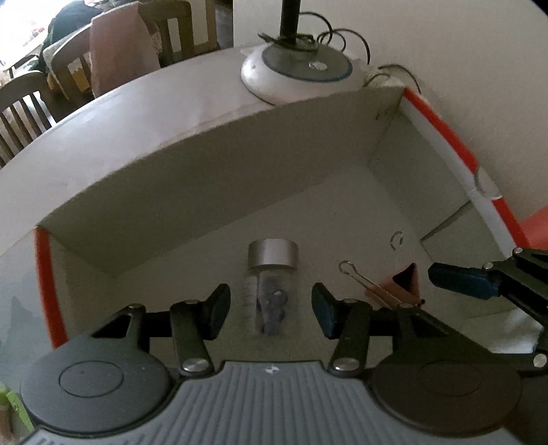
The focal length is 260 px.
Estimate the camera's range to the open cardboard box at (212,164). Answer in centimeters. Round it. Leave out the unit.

15

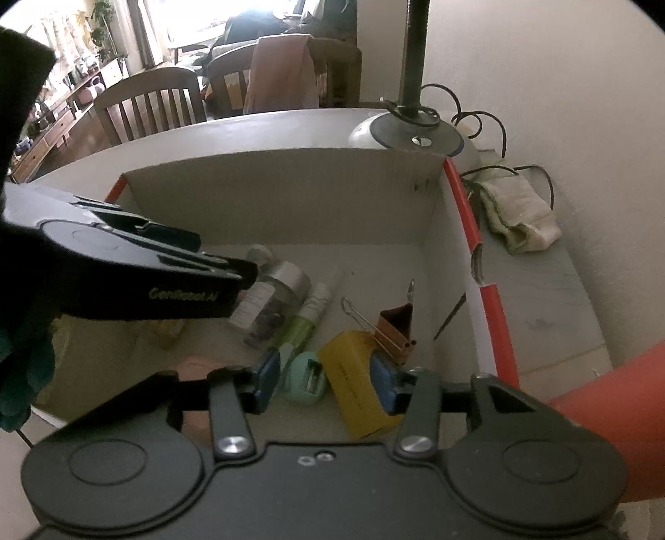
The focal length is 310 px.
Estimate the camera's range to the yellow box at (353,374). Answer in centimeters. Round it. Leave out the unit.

19

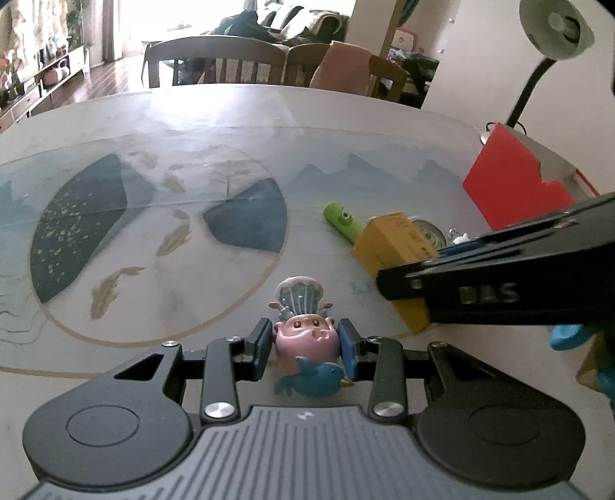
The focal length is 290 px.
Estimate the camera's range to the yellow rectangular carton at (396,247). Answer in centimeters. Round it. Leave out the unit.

16

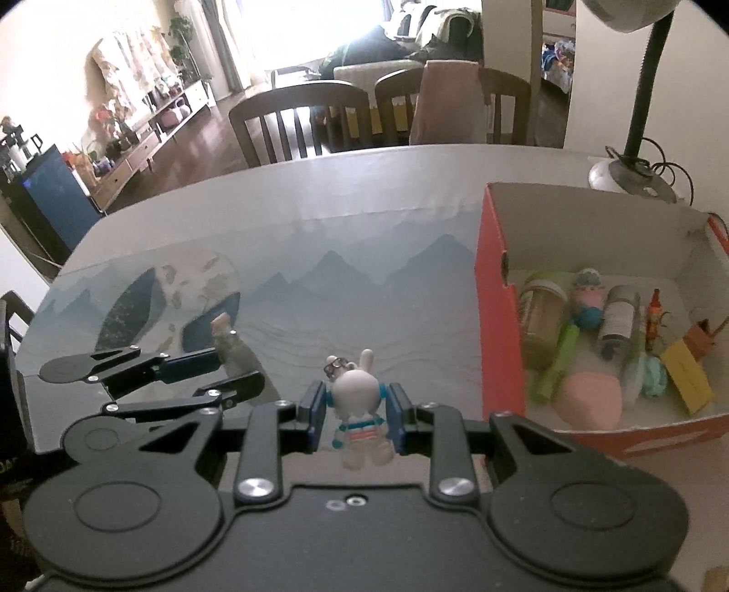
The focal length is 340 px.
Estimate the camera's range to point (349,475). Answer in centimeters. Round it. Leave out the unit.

24

